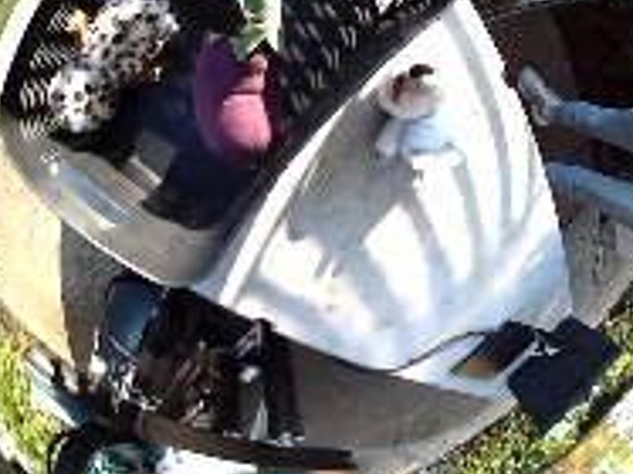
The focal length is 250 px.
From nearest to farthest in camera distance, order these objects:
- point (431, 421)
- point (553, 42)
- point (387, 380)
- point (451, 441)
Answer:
1. point (553, 42)
2. point (387, 380)
3. point (431, 421)
4. point (451, 441)

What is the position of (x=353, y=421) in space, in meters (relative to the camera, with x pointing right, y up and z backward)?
(0.204, -1.386, -1.672)

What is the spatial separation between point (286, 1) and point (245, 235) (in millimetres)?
290

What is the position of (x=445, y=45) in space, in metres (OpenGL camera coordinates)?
(0.160, 0.261, -0.257)

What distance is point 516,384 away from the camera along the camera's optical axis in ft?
2.569

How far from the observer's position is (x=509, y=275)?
0.496m

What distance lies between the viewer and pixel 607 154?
814 mm

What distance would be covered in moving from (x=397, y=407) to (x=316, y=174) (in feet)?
6.735

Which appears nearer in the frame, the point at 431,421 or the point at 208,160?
the point at 208,160

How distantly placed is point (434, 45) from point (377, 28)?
9.8cm

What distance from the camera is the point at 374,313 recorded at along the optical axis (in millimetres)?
464

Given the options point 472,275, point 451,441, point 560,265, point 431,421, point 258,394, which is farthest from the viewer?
point 451,441

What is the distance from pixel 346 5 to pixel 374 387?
179.0 cm

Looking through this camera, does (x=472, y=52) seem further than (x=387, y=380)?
No

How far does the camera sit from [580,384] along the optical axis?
52.4 centimetres

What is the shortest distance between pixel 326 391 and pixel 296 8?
165.3 centimetres

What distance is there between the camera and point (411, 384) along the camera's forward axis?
1.561 m

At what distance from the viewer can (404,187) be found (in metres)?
0.349

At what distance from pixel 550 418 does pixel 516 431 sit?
3.662 metres

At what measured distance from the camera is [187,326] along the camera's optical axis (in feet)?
1.778

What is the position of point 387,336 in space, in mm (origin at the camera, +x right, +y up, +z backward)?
(142, -213, -507)

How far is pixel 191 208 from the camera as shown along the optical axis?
1.001 ft

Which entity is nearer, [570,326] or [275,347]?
[275,347]
